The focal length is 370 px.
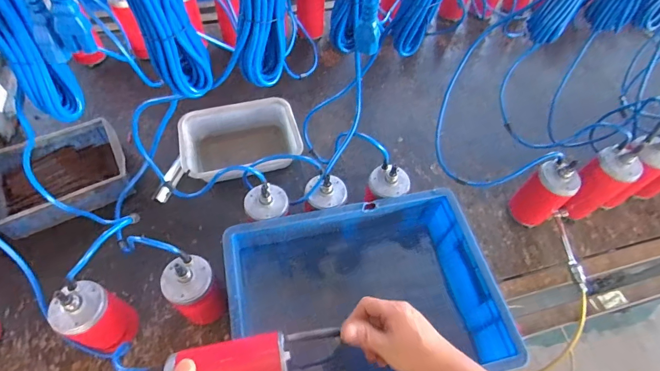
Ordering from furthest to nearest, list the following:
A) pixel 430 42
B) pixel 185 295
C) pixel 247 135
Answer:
pixel 430 42, pixel 247 135, pixel 185 295

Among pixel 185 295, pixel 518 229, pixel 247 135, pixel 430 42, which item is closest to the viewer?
pixel 185 295

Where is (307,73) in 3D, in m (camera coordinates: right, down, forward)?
(-0.056, -0.277, 0.923)

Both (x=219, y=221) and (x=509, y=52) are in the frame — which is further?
(x=509, y=52)

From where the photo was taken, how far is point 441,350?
43.1 centimetres

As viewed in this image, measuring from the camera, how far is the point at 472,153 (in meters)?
0.876

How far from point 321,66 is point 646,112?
0.732 metres

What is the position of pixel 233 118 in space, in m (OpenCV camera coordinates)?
(-0.225, -0.156, 0.873)

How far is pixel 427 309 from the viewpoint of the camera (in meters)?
0.771

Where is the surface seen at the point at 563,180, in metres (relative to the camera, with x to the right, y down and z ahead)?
(0.432, -0.009, 0.692)

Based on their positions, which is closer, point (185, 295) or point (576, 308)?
point (185, 295)

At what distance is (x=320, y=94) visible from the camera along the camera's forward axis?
972 millimetres

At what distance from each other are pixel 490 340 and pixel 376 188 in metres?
0.305

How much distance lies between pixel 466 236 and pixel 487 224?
208 millimetres

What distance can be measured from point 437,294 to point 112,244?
25.42 inches

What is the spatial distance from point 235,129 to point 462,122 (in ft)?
1.780

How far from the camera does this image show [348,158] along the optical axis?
85.9 cm

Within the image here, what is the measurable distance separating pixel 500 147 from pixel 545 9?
0.388 metres

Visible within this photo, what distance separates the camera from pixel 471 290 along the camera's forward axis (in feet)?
2.059

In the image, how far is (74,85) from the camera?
18.30 inches

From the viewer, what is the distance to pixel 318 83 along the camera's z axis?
3.258 ft

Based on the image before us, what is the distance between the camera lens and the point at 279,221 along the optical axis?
608 millimetres

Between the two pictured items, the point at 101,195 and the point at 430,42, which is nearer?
the point at 101,195
